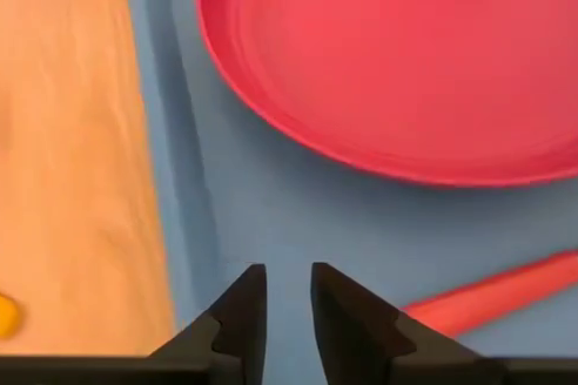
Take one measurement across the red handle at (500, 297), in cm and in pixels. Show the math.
Real size ~ 1.5 cm
Opposite edges: (493, 277), (506, 314)
Size in pixels = sqrt((506 - 493)**2 + (314 - 277)**2) = 39 px
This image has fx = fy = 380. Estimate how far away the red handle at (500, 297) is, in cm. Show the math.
Distance = focal length * real size / size in pixels = 380 * 1.5 / 39 = 14.6 cm
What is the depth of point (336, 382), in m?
0.083
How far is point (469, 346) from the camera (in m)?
0.155
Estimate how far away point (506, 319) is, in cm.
15.6
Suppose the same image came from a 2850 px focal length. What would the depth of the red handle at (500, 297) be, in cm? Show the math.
Distance = focal length * real size / size in pixels = 2850 * 1.5 / 39 = 109.6 cm
